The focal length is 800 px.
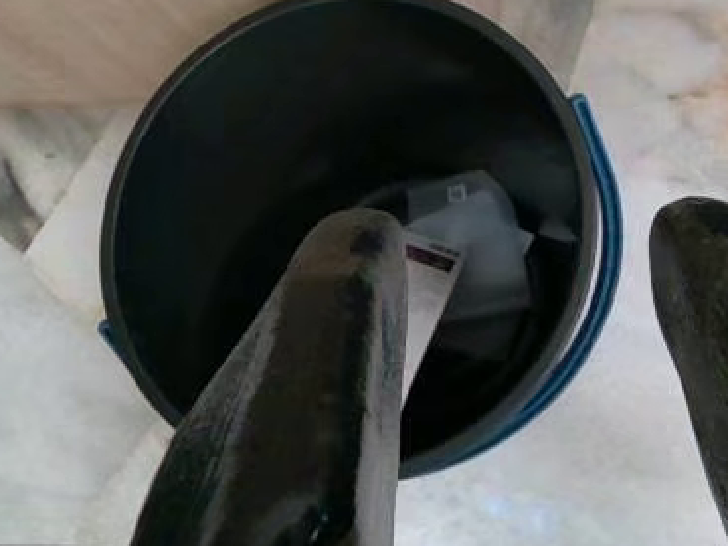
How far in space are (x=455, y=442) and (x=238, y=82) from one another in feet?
0.78

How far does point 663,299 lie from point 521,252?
54.7 centimetres

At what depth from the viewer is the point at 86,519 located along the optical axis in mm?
739

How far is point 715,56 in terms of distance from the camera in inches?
25.41

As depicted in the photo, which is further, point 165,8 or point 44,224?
point 44,224

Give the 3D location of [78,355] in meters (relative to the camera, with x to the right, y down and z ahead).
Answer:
(-0.258, 0.073, 0.767)

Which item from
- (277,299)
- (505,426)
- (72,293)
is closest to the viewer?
(277,299)

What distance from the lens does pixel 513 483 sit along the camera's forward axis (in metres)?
0.63

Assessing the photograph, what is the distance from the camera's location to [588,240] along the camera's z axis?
38.6 centimetres

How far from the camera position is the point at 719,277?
0.08 meters

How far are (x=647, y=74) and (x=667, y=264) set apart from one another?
62.8 centimetres

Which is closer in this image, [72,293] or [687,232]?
[687,232]

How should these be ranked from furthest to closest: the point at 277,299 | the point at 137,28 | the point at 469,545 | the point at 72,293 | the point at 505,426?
the point at 72,293 > the point at 469,545 > the point at 137,28 > the point at 505,426 > the point at 277,299

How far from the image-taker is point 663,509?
603mm

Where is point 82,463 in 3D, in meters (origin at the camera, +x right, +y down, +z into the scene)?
(-0.245, 0.166, 0.747)

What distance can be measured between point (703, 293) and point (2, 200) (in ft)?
2.75

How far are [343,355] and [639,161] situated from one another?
0.64 metres

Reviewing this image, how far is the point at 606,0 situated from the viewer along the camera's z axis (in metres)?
0.68

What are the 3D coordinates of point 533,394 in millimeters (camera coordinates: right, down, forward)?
(84, 60, 397)

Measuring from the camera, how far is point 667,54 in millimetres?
656

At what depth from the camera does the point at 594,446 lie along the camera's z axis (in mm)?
621

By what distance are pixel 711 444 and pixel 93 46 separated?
0.53m

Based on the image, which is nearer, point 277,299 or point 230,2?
point 277,299
